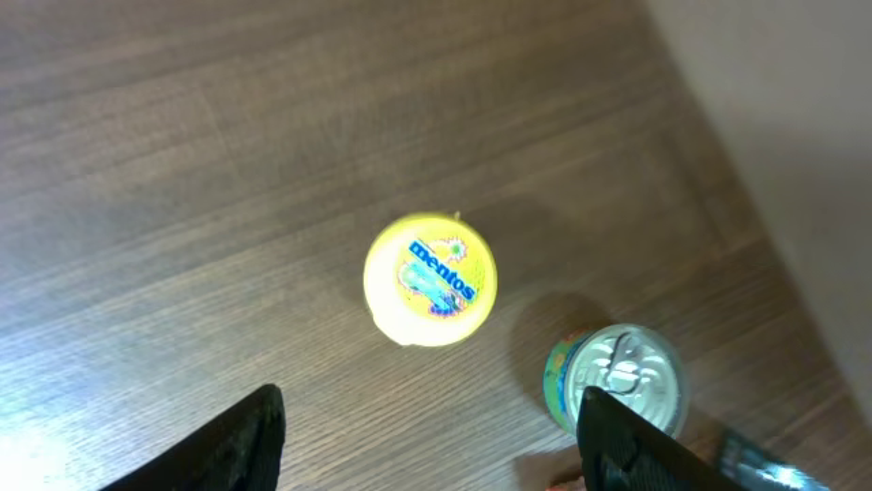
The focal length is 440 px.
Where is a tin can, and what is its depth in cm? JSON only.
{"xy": [619, 359], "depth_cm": 25.3}
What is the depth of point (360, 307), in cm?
26.6
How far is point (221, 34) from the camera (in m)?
0.278
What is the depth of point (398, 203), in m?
0.280
